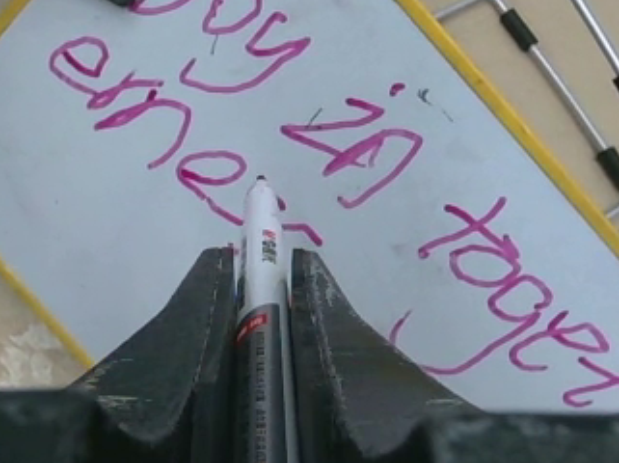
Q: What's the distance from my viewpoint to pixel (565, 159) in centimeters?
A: 44.1 centimeters
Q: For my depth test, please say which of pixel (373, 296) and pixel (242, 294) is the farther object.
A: Pixel (373, 296)
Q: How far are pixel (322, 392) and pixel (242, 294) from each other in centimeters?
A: 5.9 centimeters
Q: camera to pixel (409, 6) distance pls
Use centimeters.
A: 25.4 centimeters
